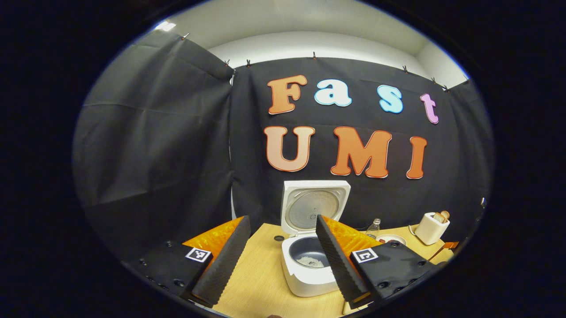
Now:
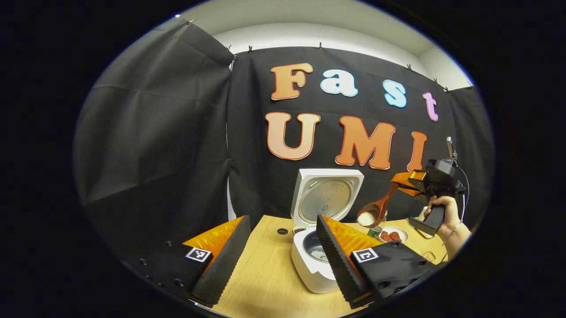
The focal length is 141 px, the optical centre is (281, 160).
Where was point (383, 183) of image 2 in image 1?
[380, 191]
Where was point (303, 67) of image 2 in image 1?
[297, 80]
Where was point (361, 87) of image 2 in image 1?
[355, 95]
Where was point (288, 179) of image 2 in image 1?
hidden
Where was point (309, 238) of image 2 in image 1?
[296, 246]
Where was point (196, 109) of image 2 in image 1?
[199, 125]
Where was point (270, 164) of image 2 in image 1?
[270, 176]
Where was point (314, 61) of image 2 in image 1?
[308, 72]
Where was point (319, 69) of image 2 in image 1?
[313, 80]
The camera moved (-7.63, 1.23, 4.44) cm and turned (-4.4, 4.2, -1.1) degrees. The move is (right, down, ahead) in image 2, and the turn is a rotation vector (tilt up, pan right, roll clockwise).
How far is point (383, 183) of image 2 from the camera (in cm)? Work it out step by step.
Match in image 1: (380, 191)
Lens distortion: too large to triangulate
Depth ≈ 70.9 cm
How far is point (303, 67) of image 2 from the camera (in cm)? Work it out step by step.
Match in image 1: (297, 80)
Lens distortion: too large to triangulate
Depth ≈ 73.6 cm
